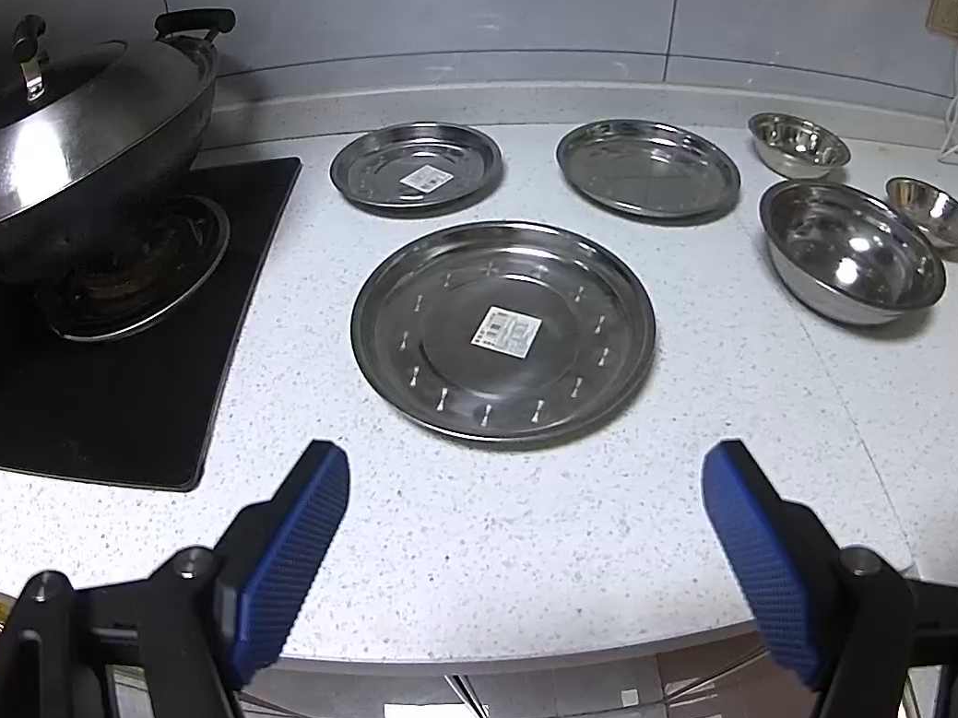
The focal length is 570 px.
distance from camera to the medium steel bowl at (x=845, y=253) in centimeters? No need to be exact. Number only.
47
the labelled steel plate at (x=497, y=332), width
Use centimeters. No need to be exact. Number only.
20
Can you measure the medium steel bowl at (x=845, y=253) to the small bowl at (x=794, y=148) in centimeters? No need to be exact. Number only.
19
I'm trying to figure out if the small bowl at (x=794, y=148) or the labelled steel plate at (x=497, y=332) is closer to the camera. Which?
labelled steel plate
